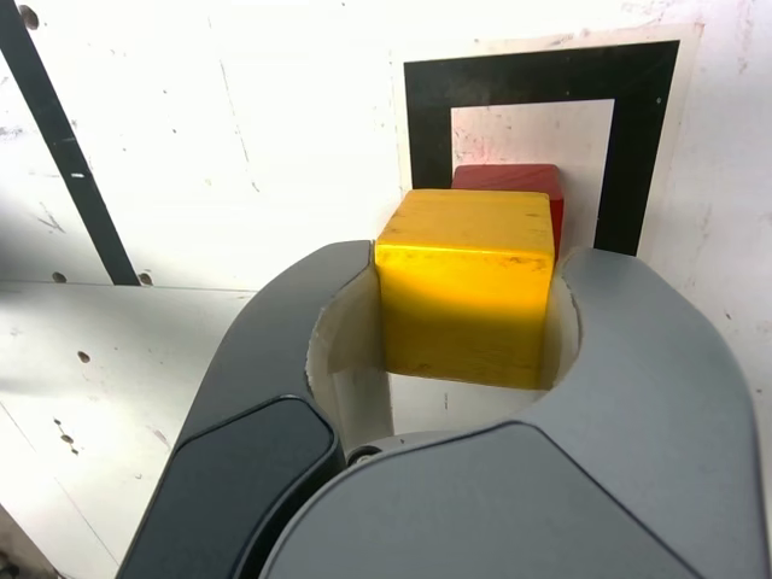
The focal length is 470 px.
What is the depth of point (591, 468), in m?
0.056
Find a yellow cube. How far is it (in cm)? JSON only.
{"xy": [469, 284], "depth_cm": 10.6}
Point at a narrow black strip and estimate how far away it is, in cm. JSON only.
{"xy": [60, 145], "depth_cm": 24.0}
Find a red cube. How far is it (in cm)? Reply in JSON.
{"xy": [513, 181], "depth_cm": 18.2}
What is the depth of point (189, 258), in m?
0.262
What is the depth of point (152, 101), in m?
0.216
